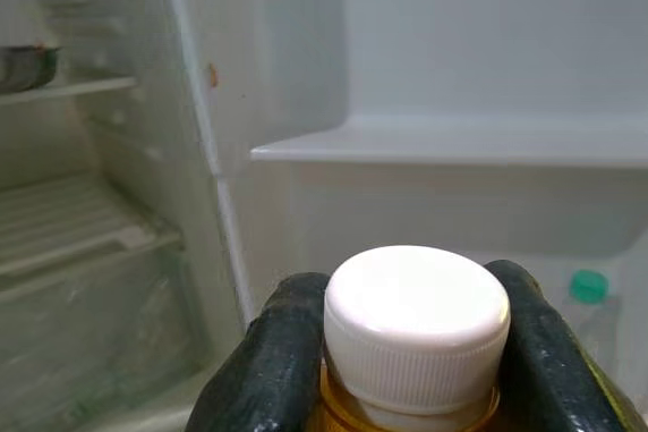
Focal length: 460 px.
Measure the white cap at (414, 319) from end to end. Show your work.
Physical size: about 3.1 cm
Edges: (387, 429), (432, 249)
Size in the image = sqrt((432 - 387)^2 + (429 - 249)^2) = 186 px
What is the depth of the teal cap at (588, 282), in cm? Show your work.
Physical size: about 2.5 cm
Edges: (588, 270), (588, 303)
Size in the image = 303 - 270 = 33 px
Depth = focal length * physical size / size in the image = 460 * 2.5 / 33 = 34.8 cm
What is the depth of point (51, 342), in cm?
49.9
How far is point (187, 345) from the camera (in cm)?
61.4
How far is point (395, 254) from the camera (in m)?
0.081
